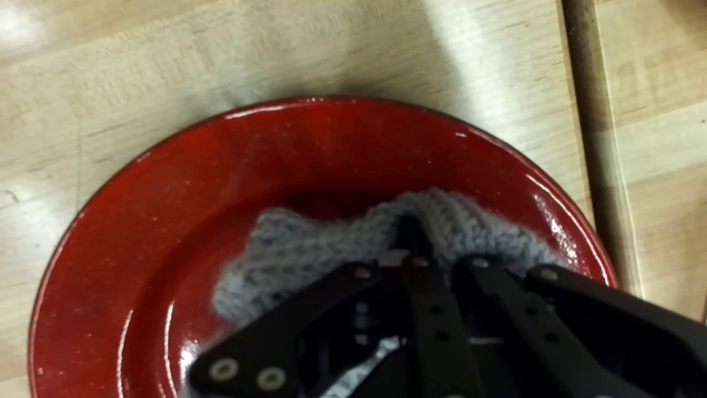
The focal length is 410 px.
the point at x=323, y=20 camera depth ... 16 cm
far object the point at x=320, y=180 vs the point at x=675, y=285 ... the point at x=675, y=285
farther of the point at x=351, y=234 and the point at x=177, y=359 ... the point at x=177, y=359
distance camera to the gray knitted cloth at x=309, y=249 ... 15 cm
